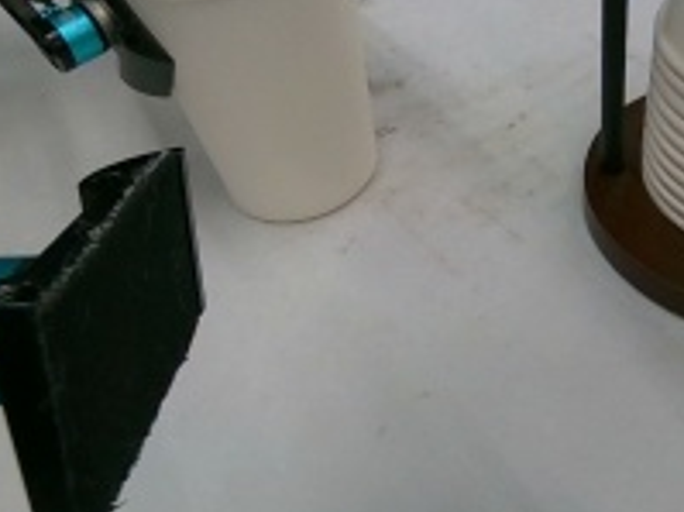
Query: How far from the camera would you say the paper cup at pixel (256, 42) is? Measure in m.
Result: 0.20 m.
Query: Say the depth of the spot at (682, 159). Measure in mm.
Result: 186 mm.
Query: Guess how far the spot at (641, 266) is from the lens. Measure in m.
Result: 0.19 m.
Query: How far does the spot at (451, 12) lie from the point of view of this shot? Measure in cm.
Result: 33 cm.
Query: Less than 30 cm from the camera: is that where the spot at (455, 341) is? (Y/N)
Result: Y.
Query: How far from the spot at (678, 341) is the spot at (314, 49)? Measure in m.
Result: 0.13 m.
